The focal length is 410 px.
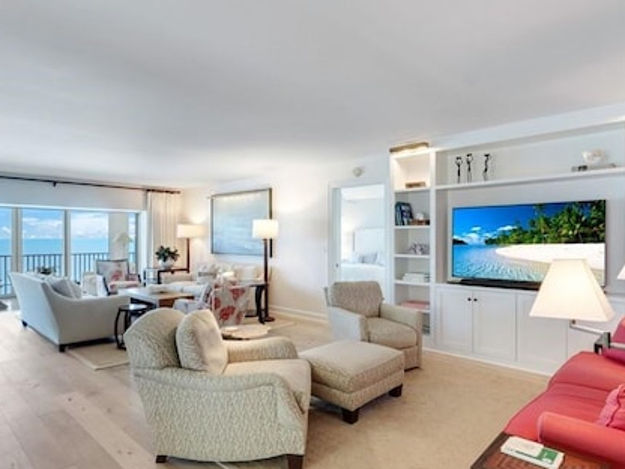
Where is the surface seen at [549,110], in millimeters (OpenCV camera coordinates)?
(2072, -1086, 3712)

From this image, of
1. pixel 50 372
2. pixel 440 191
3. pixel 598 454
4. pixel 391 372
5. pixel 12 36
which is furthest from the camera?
pixel 440 191

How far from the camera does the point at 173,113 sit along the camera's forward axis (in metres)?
3.55

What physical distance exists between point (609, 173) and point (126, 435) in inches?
171

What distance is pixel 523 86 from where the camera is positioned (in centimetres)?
312

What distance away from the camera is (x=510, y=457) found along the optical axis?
1.49 metres

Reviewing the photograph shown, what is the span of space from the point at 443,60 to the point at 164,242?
709 centimetres

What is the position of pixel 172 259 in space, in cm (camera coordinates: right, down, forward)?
(-270, 48, 761)

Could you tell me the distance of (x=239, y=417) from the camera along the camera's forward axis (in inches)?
86.7

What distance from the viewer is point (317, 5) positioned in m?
1.98

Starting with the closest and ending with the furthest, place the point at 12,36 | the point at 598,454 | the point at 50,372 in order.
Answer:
the point at 598,454, the point at 12,36, the point at 50,372

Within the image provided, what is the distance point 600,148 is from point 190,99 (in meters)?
3.70

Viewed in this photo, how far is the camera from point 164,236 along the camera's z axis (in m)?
8.39

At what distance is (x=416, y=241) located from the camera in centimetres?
512

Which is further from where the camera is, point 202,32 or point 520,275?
point 520,275

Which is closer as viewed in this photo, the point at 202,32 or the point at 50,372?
the point at 202,32

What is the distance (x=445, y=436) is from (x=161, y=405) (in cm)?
180

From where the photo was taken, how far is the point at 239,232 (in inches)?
291

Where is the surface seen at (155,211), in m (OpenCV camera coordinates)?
(-3.27, -0.48, 8.26)

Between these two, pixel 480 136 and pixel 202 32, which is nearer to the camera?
pixel 202 32

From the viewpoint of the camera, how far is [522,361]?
13.0ft

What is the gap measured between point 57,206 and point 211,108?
5280 mm

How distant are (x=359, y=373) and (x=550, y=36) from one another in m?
2.35
